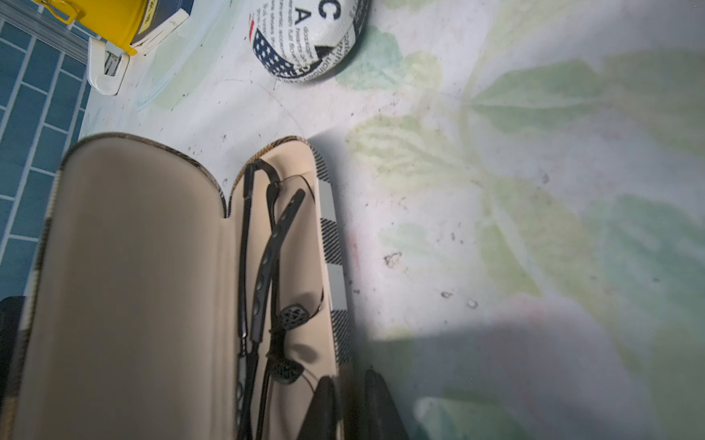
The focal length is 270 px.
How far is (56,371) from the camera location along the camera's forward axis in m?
0.080

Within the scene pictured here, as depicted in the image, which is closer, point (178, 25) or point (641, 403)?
point (641, 403)

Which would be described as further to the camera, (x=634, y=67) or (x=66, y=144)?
(x=66, y=144)

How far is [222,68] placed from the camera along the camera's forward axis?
0.744ft

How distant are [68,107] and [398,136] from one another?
2.478 ft

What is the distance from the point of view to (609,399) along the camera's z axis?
6.6 cm

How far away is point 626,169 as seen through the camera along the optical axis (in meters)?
0.075

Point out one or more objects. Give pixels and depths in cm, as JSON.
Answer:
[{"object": "spectacles", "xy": [259, 274], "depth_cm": 11.2}]

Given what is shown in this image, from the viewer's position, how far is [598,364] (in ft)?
0.226

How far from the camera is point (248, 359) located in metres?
0.111

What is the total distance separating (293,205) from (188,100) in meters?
0.209

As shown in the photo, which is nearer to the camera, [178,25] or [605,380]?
[605,380]

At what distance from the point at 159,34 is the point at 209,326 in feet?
1.236

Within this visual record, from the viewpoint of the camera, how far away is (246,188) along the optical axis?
0.134 meters

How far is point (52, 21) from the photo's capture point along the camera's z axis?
0.535 m

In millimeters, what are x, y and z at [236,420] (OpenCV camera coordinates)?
(-48, 78, 108)

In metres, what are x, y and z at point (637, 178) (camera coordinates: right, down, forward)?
(0.076, -0.010, 0.074)

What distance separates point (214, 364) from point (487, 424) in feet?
0.350
